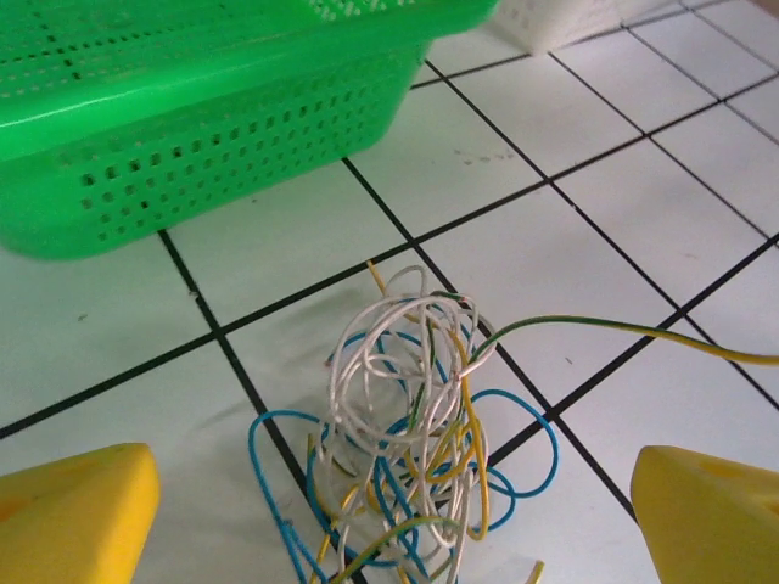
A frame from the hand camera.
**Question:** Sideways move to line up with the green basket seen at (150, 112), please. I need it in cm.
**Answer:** Left: 6.4 centimetres.

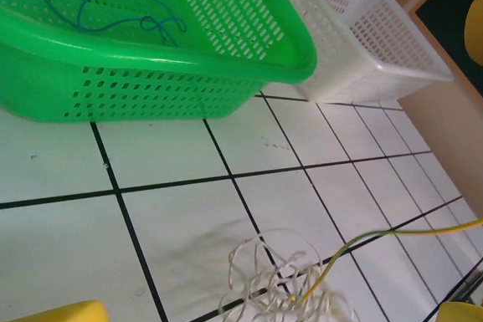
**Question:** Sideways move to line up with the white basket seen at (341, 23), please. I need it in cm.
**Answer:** Right: 7.6 centimetres.

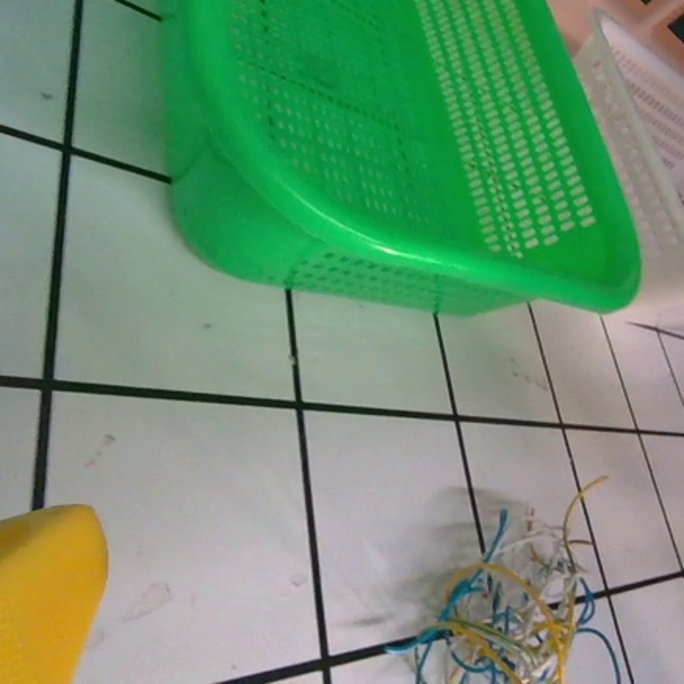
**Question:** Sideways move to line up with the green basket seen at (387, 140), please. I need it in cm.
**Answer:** Left: 1.1 centimetres.

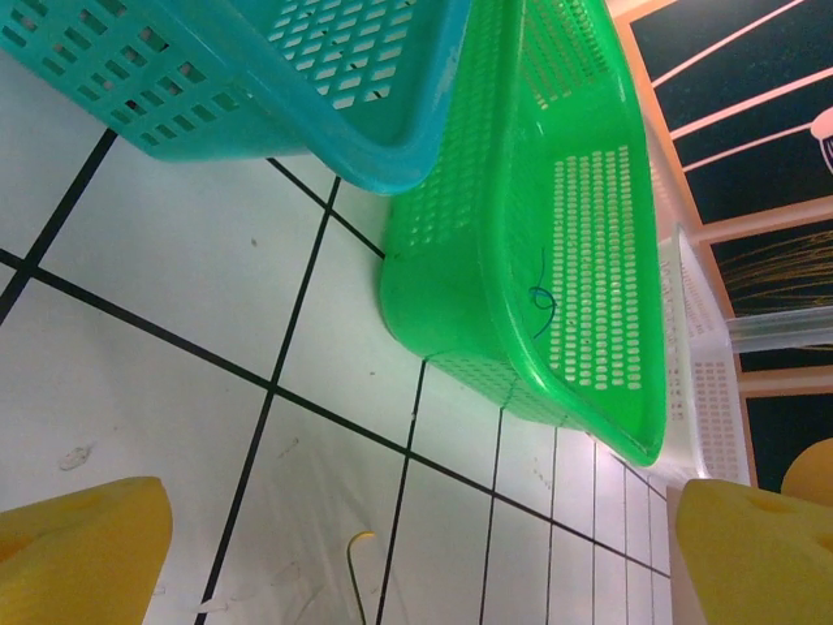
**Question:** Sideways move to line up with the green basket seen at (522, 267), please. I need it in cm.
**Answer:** Right: 8.9 centimetres.

